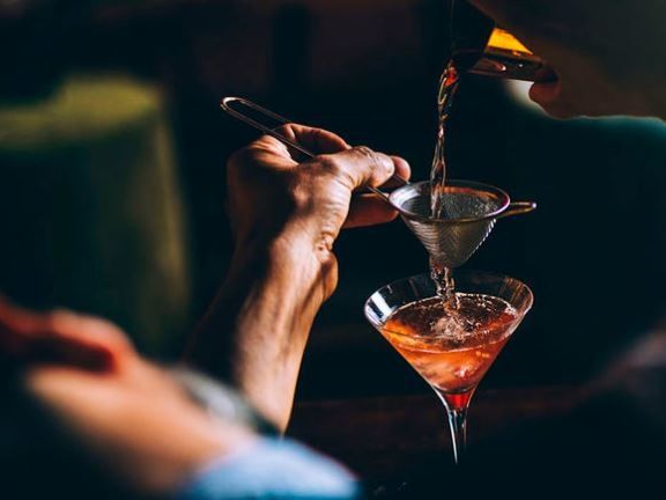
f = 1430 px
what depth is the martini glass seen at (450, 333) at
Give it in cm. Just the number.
75.1

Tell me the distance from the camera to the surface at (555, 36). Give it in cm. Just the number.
68.7

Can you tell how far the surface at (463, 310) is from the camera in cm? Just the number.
79.1

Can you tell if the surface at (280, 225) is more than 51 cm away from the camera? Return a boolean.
true

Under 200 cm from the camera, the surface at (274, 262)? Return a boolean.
true

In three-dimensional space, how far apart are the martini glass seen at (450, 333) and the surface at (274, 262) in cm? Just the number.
10.8

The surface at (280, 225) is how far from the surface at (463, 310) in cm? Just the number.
12.2

